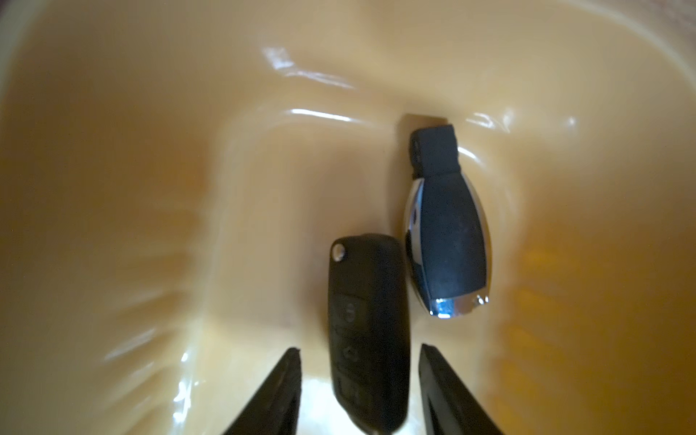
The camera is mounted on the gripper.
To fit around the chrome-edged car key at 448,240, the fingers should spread 3 centimeters.
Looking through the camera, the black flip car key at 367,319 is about 8 centimeters away.
